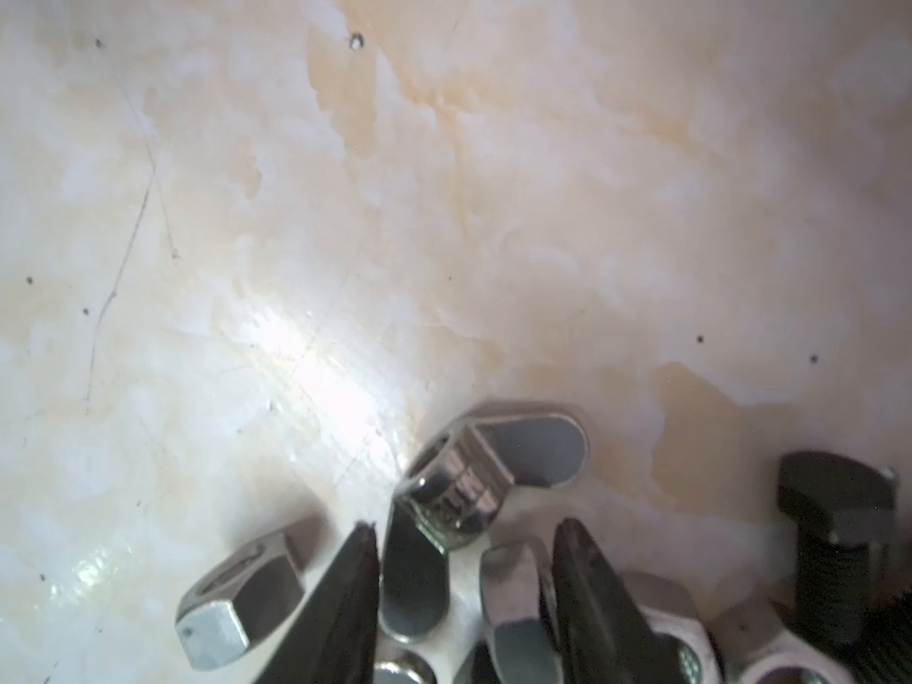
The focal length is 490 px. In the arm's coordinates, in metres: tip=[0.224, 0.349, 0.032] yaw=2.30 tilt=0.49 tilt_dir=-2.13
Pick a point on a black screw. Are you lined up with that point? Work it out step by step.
Black screw: pixel (836, 496)
Spot straight below the gripper: (463, 538)
Offset right in the image ≈ 0.069 m
Offset up in the image ≈ 0.012 m
Image right, in the arm's axes = (cos(yaw), sin(yaw)) = (cos(2.30), sin(2.30)) = (-0.666, 0.746)
Image up, in the arm's axes = (-sin(yaw), cos(yaw)) = (-0.746, -0.666)
Move = offset right × image right + offset up × image up = 0.069 × (-0.666, 0.746) + 0.012 × (-0.746, -0.666) = (-0.055, 0.043) m
Goal = tip + move = (0.224, 0.349) + (-0.055, 0.043) = (0.169, 0.392) m
Length of the move = √((-0.055)² + 0.043²) = 0.070 m
Lined up (within 0.02 m)? 0.070 ≥ 0.02, so no
